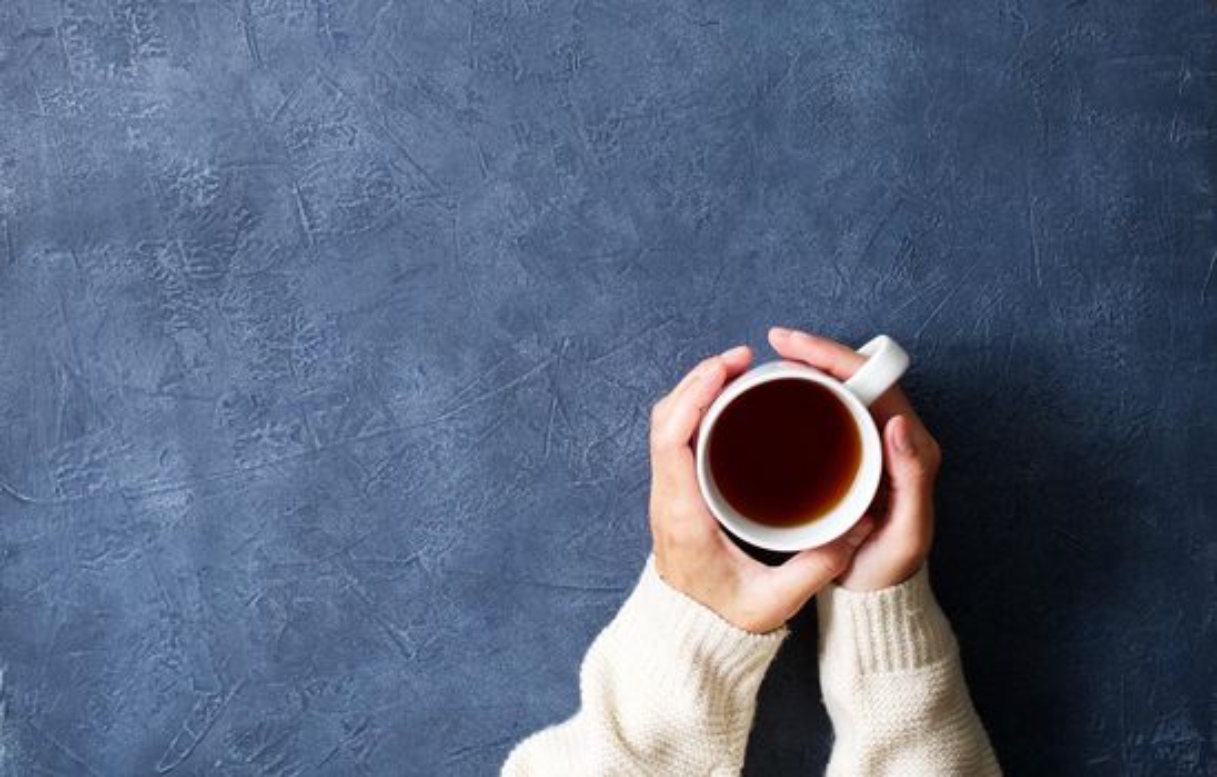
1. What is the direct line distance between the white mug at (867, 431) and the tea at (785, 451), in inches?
Roughly 1.9 inches
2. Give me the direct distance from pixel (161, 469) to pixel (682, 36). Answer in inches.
Roughly 13.8 inches
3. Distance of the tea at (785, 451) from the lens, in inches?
Roughly 38.0 inches
